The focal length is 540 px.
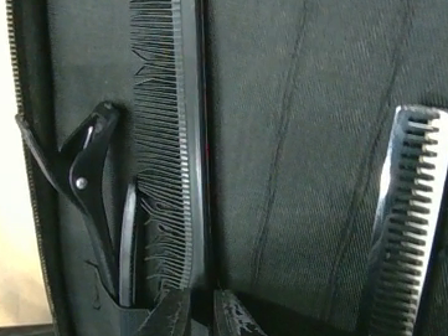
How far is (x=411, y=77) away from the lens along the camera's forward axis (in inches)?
3.84

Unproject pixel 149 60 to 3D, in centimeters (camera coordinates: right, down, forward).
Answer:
(-2.0, -2.8, 14.3)

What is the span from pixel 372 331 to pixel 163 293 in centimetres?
7.0

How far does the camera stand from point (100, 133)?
0.498ft

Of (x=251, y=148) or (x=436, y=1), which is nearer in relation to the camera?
(x=436, y=1)

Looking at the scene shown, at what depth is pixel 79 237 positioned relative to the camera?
18.6 cm

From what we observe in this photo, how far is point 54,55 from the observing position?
169 millimetres

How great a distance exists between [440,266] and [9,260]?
0.235 metres

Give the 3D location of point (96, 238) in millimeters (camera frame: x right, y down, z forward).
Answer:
(-40, 22, 166)

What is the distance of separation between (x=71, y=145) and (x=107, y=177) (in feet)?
0.051

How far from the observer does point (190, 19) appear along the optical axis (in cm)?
12.8

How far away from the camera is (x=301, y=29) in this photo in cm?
11.1

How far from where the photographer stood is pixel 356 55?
0.341 ft

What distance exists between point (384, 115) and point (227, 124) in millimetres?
41

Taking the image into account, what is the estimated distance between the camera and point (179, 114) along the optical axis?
0.454ft

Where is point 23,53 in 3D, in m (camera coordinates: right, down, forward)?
(-0.061, -0.034, 0.165)

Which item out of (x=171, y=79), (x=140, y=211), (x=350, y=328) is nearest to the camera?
(x=350, y=328)

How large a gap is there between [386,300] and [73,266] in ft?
0.407

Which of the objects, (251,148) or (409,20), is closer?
(409,20)

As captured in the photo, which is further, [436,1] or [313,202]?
[313,202]

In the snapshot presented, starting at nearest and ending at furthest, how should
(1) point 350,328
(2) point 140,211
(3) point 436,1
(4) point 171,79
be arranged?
(3) point 436,1, (1) point 350,328, (4) point 171,79, (2) point 140,211

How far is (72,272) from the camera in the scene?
19.6 centimetres

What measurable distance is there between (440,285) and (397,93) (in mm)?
37
